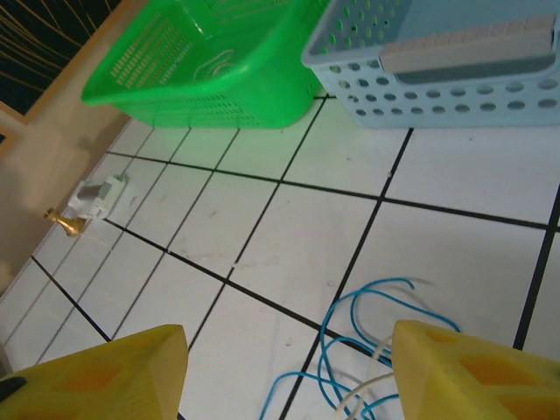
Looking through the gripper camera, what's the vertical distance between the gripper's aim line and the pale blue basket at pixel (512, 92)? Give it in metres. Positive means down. -0.047
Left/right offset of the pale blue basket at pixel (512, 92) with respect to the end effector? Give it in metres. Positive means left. -0.129
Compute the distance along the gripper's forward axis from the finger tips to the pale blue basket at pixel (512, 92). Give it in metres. 0.136
